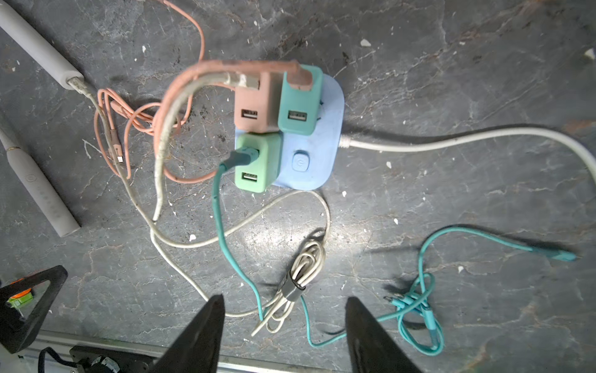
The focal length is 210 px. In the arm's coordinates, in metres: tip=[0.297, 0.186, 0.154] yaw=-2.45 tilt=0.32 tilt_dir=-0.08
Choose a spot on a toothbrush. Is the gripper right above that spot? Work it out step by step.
Toothbrush: pixel (39, 48)
Going straight down, the gripper lands at: (318, 203)
Gap right in the picture ≈ -0.321 m
Gap up in the picture ≈ 0.158 m
Picture right, in the arm's axes = (cos(yaw), sin(yaw)) = (cos(-2.45), sin(-2.45)) = (-0.770, -0.638)
Picture up, in the arm's axes = (-sin(yaw), cos(yaw)) = (0.638, -0.770)
Move = gap right × picture right + gap up × picture up = -0.321 × (-0.770, -0.638) + 0.158 × (0.638, -0.770) = (0.348, 0.083) m
Goal = tip + move = (0.297, 0.186) + (0.348, 0.083) = (0.645, 0.269) m
Distance to move = √(0.348² + 0.083²) = 0.358 m
Lined up (within 0.02 m)? 0.358 ≥ 0.02, so no
